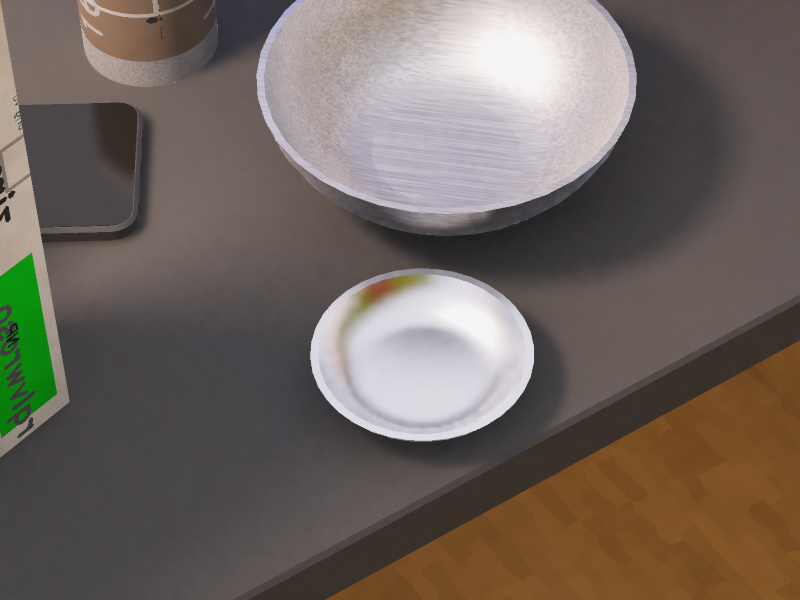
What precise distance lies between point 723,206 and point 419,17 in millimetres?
155

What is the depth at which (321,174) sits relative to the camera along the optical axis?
37.93 inches

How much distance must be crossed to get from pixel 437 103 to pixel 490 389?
157 mm

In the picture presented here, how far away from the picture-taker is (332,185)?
0.960m

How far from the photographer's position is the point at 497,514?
5.654ft

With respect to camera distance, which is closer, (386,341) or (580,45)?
(386,341)

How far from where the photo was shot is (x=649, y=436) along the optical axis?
5.798 ft

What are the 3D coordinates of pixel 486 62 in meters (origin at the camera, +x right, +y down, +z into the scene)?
(0.037, -0.101, 1.057)

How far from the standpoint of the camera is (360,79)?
3.445ft

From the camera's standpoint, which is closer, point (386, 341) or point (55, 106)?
point (386, 341)

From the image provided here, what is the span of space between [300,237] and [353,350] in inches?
2.69

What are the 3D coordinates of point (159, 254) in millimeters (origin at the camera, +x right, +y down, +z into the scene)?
(-97, -18, 1001)

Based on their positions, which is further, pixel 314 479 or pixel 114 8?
pixel 114 8

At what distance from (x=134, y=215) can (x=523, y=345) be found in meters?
0.173

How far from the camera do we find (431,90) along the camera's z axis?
1055 mm

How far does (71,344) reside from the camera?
970mm

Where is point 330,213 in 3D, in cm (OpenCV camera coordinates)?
(-2.8, -3.5, 101.5)

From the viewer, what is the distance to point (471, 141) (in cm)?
103.6

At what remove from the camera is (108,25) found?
1042 millimetres

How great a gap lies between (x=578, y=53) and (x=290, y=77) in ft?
0.396

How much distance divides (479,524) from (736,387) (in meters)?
0.224
